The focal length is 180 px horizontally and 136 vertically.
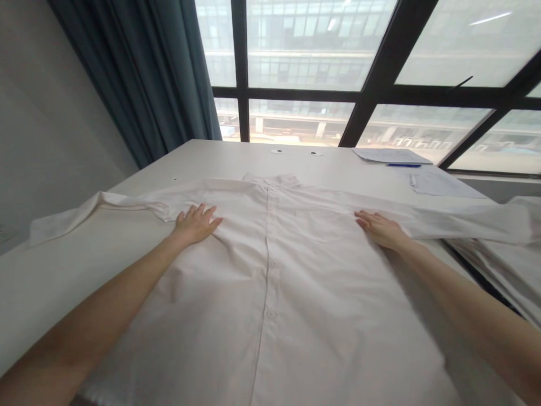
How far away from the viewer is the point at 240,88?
1.121 m

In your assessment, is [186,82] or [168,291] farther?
[186,82]

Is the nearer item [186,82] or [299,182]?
[299,182]

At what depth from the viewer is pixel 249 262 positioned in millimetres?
338

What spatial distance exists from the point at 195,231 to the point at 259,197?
0.221 m

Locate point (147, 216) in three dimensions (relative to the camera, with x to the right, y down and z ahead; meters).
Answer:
(-0.320, 0.047, 0.440)

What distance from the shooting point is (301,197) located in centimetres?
53.6

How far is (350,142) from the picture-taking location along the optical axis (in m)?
1.339

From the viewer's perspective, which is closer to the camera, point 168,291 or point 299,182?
point 168,291

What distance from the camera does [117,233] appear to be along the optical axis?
397 millimetres

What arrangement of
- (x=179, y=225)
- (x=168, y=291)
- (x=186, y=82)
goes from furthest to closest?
(x=186, y=82), (x=179, y=225), (x=168, y=291)

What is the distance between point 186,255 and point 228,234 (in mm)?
100

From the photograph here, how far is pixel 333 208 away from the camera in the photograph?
0.498 metres

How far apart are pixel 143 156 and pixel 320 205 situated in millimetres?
1368

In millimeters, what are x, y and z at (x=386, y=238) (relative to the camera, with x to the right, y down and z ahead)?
(238, 96, 375)

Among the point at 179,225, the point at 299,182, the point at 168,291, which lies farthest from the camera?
the point at 299,182

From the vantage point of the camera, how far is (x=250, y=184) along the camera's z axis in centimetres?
56.5

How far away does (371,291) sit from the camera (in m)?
0.314

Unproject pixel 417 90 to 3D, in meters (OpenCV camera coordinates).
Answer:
(0.874, -0.892, 1.087)

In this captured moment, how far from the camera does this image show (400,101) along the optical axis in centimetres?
114.6

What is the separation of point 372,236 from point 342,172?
15.88 inches

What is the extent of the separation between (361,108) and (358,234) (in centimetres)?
122.7

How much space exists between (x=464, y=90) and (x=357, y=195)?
1326 millimetres
